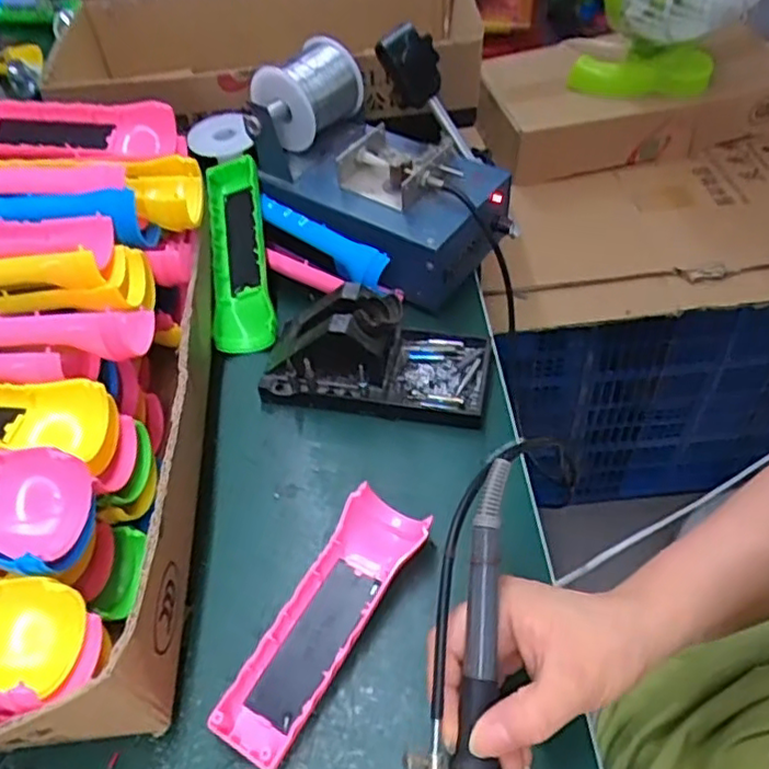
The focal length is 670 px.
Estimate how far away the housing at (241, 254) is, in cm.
53.0
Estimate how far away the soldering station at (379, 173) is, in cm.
54.0
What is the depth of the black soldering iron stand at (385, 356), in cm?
47.5
